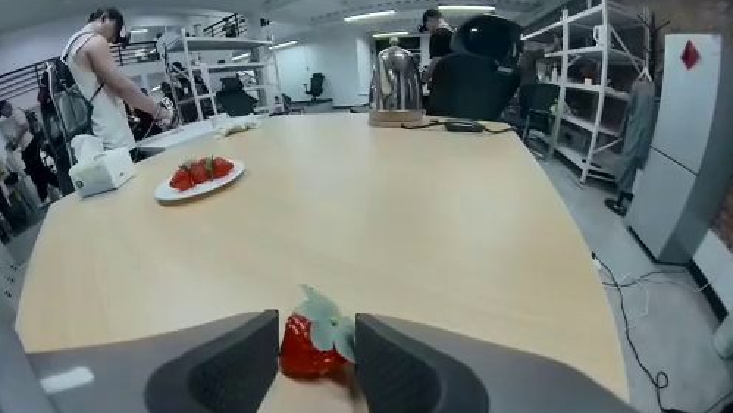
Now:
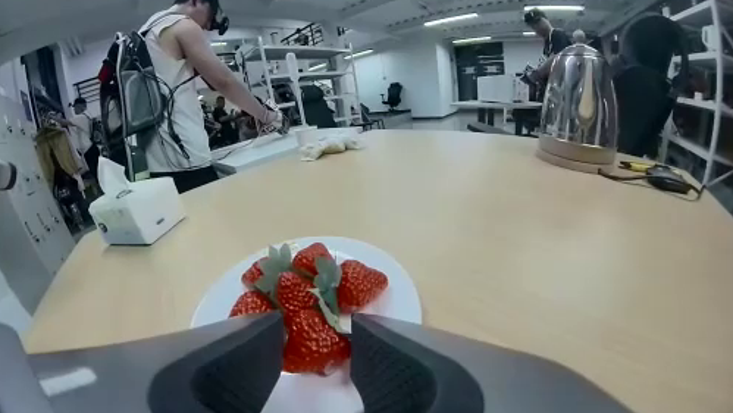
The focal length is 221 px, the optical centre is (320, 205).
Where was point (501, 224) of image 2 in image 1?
[303, 150]
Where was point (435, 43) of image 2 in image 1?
[356, 36]
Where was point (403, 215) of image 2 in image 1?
[258, 153]
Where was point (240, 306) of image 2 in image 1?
[177, 173]
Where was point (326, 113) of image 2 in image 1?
[248, 103]
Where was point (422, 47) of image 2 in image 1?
[343, 40]
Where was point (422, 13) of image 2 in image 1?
[343, 9]
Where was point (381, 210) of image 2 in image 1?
[249, 153]
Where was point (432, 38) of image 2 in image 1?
[353, 32]
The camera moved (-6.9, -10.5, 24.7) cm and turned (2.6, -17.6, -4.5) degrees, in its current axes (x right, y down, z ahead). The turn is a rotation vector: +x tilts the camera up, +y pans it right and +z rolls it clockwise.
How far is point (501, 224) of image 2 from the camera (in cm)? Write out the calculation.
Match in image 1: (303, 150)
Lens distortion: too large to triangulate
Estimated depth ≈ 18.1 cm
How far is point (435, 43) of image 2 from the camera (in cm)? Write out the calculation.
Match in image 1: (356, 36)
Lens distortion: too large to triangulate
Estimated depth ≈ 427.6 cm
